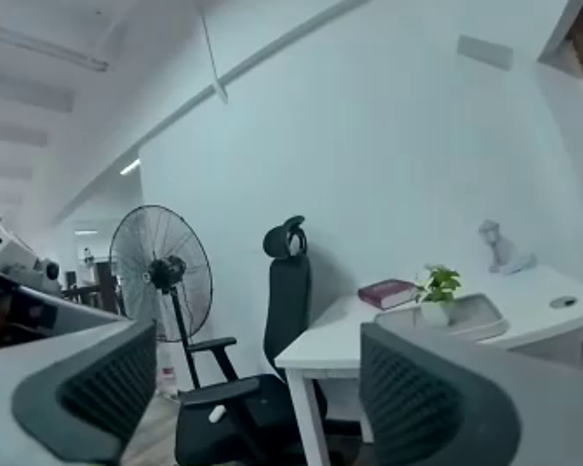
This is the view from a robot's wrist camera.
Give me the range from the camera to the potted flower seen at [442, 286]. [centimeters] The distance between the lens and the potted flower seen at [442, 286] is 58.4cm.
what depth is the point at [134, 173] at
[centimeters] The distance from the camera to the point at [134, 173] is 232.5cm.
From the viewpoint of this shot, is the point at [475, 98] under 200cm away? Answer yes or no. yes
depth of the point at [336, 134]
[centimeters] The z-distance from the camera to the point at [336, 134] is 115.4cm.
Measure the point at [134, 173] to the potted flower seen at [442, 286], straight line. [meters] The point at [134, 173] and the potted flower seen at [442, 286] sit about 2.694m from each other.
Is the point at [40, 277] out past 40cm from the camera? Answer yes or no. no
